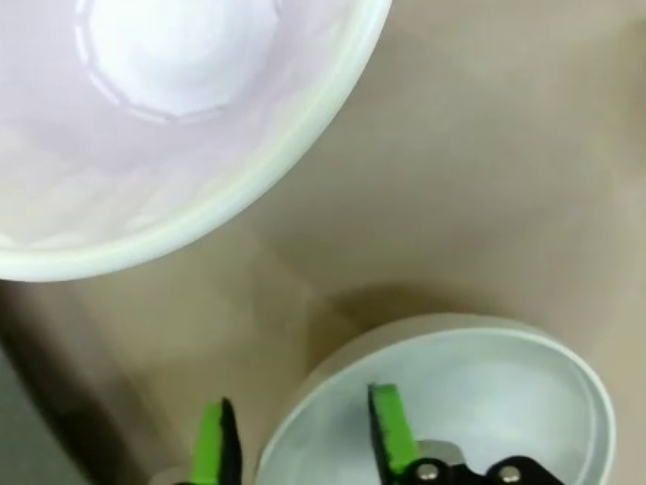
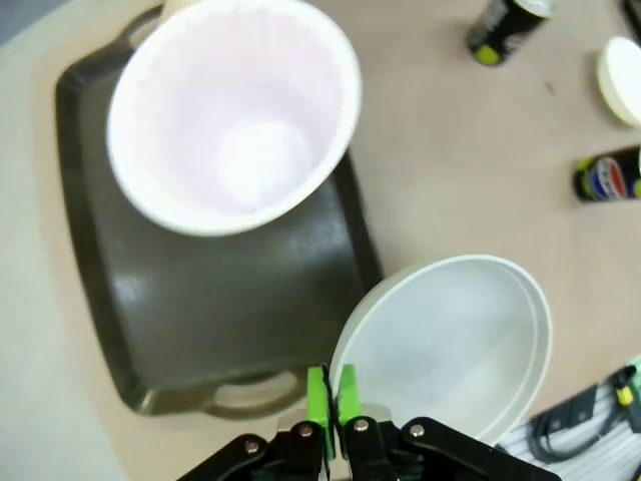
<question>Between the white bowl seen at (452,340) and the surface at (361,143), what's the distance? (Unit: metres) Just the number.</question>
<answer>0.221</answer>
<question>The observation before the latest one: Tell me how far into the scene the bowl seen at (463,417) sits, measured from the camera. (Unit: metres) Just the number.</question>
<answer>0.162</answer>
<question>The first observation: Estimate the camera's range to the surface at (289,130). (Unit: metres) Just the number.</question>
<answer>0.060</answer>
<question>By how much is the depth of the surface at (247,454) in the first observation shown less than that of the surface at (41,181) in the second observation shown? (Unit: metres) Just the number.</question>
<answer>0.133</answer>
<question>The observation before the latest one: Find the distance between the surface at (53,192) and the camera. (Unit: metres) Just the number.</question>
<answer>0.080</answer>
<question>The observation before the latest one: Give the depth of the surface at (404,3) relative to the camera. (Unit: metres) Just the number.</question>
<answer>0.153</answer>
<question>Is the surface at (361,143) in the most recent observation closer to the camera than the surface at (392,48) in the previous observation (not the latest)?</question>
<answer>No.</answer>
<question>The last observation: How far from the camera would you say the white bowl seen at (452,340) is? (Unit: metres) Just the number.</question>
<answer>0.156</answer>
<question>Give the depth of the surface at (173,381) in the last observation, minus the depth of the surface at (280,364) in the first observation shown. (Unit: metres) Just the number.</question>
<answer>0.153</answer>
